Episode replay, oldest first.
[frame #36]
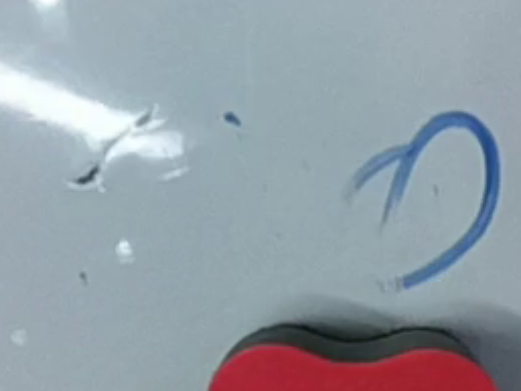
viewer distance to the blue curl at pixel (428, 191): 93 millimetres.
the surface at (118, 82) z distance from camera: 94 millimetres.
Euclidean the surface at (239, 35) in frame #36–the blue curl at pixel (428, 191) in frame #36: 33 millimetres.
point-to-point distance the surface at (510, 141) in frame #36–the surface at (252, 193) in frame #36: 36 millimetres.
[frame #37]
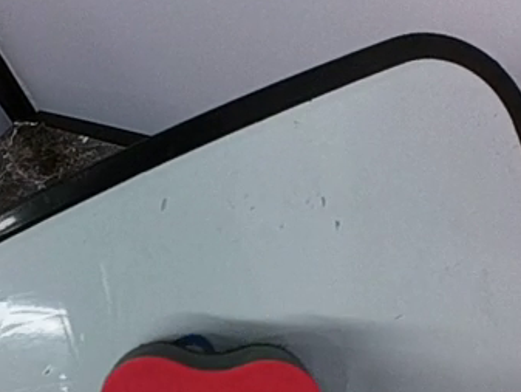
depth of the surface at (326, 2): 318 millimetres.
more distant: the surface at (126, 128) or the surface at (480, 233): The surface at (126, 128).
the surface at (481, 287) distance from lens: 103 millimetres.
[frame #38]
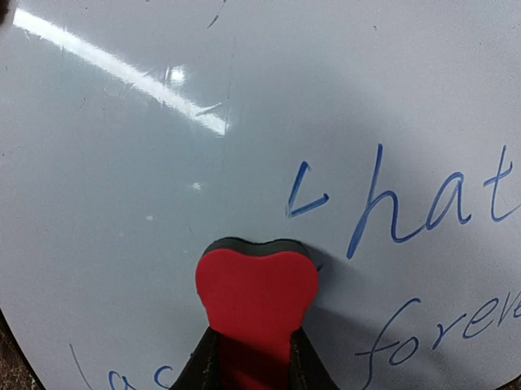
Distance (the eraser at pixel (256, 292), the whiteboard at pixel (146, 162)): 58 millimetres.
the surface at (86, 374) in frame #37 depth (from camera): 94 millimetres.
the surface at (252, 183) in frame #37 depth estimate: 98 millimetres.
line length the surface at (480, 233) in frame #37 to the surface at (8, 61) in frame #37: 669 millimetres.
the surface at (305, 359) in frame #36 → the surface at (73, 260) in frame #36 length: 37 millimetres.
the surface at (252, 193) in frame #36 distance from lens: 95 millimetres.
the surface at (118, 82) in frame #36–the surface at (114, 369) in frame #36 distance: 43 millimetres.
